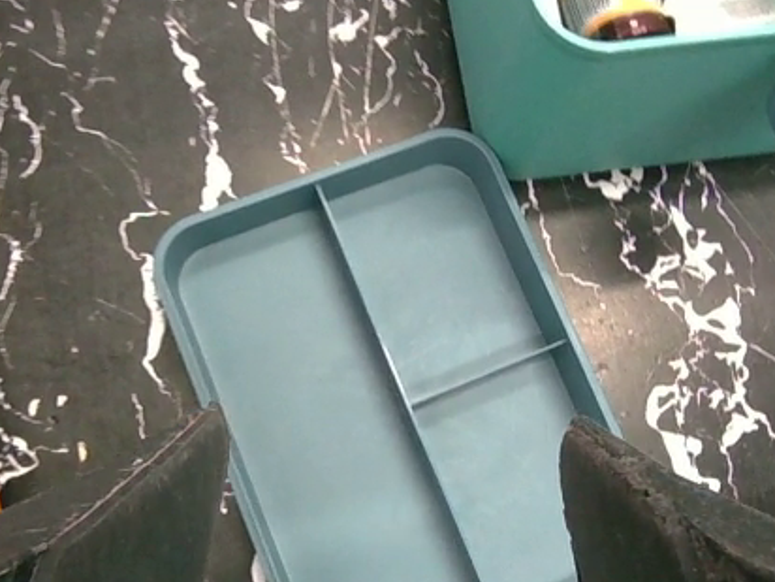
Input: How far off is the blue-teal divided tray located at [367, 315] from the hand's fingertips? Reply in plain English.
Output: Distance is 0.172 m.
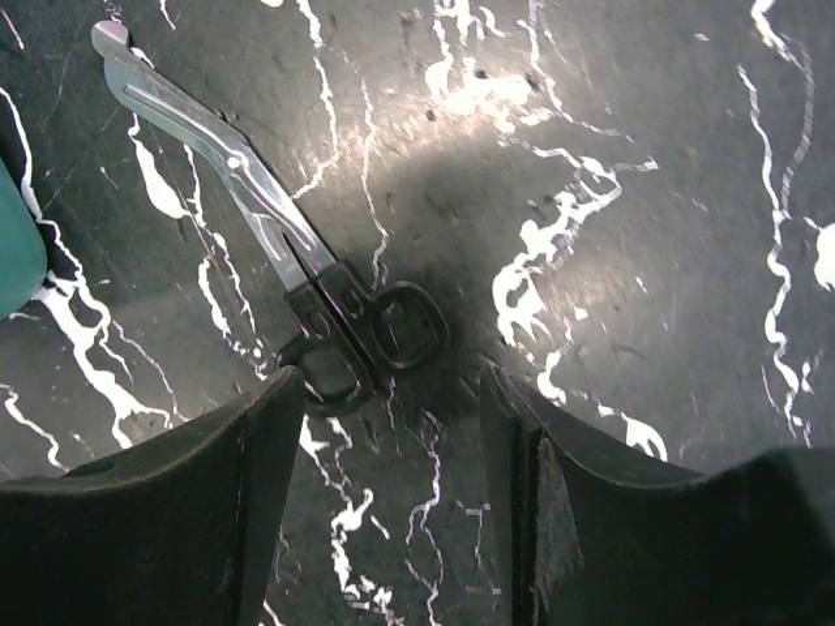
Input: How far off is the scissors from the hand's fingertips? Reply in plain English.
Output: Distance is 0.039 m.
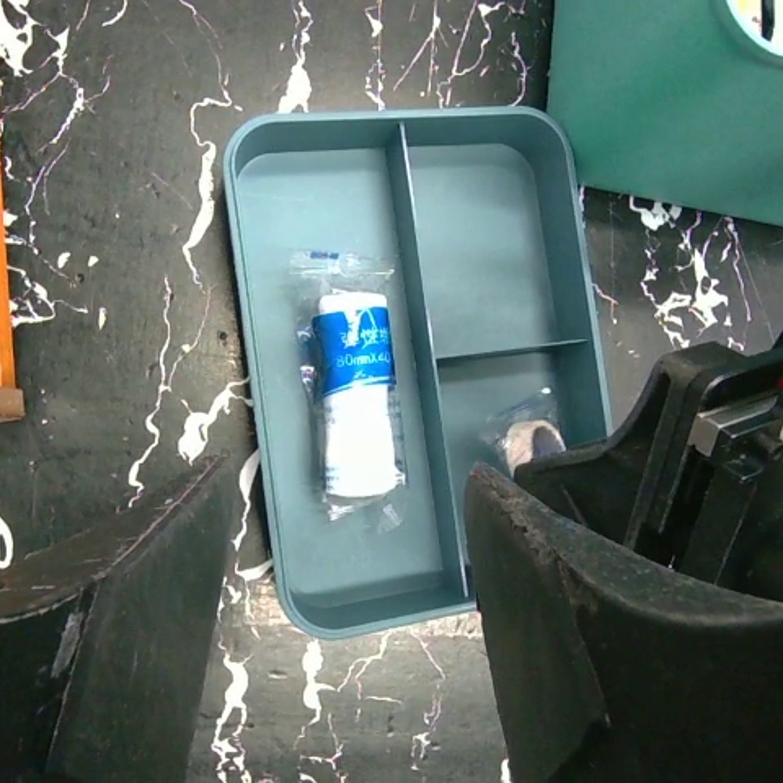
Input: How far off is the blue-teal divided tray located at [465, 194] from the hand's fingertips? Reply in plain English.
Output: Distance is 0.201 m.
